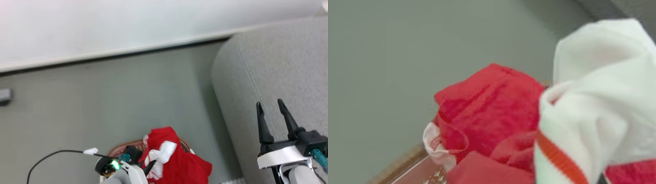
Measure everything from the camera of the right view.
Operator: depth from camera for the spot at (x=438, y=175)
Robot: About 25.9 cm.
Operator: what is distance between the spot at (x=466, y=107) and the spot at (x=435, y=131)
Robot: About 3.2 cm.
Operator: Is the spot at (x=486, y=135) nearer to the point the photo was taken from than the spot at (x=468, y=47)?
Robot: Yes.
